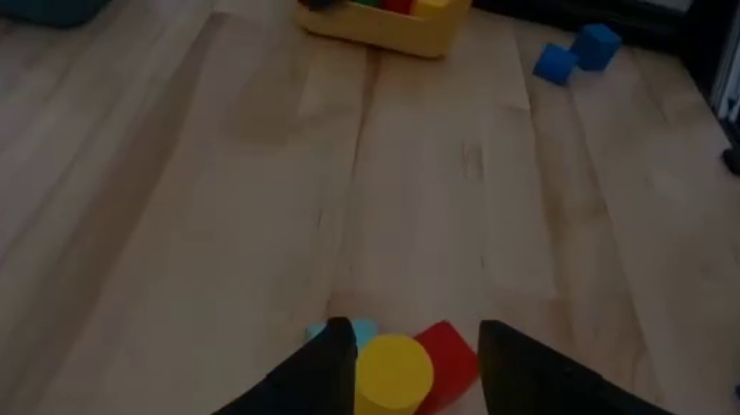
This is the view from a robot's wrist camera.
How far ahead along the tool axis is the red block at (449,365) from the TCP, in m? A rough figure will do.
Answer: Along where the gripper points, the separation between its tips and the red block at (449,365) is 0.08 m.
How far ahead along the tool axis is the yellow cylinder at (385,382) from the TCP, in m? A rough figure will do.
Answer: Along where the gripper points, the separation between its tips and the yellow cylinder at (385,382) is 0.04 m.
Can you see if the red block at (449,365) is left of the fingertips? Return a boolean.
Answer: false
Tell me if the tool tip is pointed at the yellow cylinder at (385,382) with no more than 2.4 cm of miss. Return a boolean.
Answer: false
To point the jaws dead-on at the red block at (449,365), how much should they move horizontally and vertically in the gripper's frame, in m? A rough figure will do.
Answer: In the gripper's frame, pointing the fingers straight at the red block at (449,365) calls for a shift of 0.02 m to the right and 0.05 m down.
